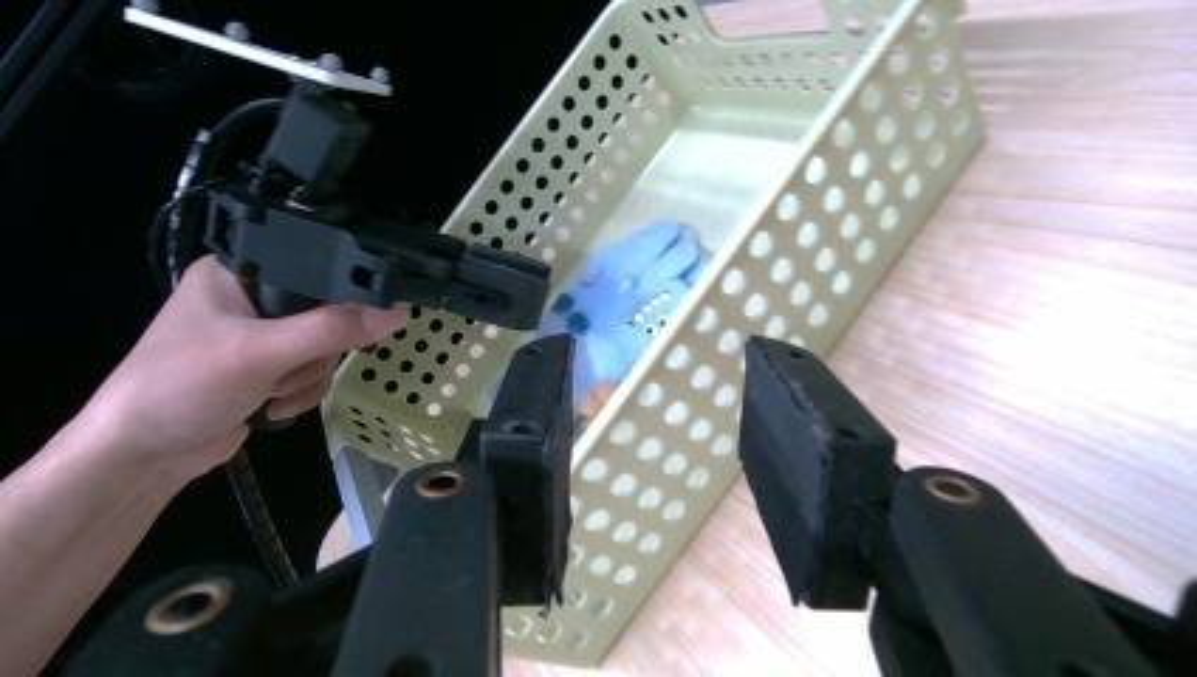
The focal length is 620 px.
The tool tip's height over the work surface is 0.131 meters.
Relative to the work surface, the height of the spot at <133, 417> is 0.164 meters.
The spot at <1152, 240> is 0.000 meters above the work surface.
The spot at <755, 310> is 0.051 meters above the work surface.
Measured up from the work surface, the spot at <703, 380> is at 0.052 meters.
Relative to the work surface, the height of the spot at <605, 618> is 0.017 meters.
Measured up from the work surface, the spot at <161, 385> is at 0.163 meters.
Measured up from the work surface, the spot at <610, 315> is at 0.023 meters.
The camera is 0.208 meters above the work surface.
